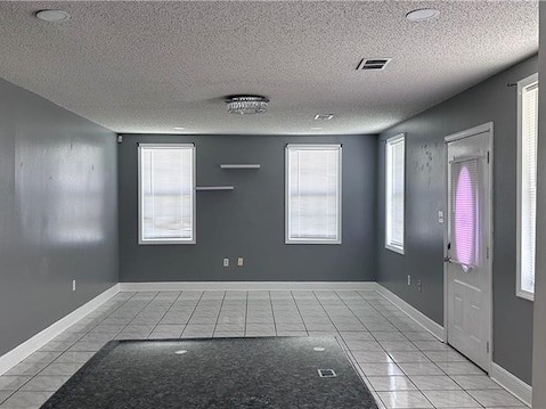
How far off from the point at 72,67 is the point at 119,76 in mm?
387

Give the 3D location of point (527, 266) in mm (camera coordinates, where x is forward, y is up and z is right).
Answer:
(3395, -437, 1801)

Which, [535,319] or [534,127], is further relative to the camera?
[534,127]

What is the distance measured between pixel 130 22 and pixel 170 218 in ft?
16.9

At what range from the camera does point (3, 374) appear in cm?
381

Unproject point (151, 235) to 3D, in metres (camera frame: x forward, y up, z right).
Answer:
(7.49, -0.49, -1.96)

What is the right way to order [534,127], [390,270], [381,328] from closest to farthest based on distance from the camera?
[534,127] → [381,328] → [390,270]

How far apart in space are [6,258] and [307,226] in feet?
15.4

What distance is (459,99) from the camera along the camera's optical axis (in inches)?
176

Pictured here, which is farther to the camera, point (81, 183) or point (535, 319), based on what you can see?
point (81, 183)

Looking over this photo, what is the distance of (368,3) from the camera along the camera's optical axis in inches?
94.2

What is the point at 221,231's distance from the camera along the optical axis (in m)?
7.55

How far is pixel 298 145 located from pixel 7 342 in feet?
16.3

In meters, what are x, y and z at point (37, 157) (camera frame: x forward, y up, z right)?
(4.47, 0.45, -2.28)

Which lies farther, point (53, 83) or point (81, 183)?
point (81, 183)

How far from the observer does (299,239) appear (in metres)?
7.62

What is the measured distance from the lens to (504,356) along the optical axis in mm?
3697

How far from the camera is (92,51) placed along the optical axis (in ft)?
10.3

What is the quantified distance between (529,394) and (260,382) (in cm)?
284

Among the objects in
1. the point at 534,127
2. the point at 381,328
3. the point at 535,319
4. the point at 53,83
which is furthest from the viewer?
the point at 381,328

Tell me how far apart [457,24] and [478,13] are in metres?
0.17

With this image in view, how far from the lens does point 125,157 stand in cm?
743

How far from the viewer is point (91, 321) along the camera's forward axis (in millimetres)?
5553
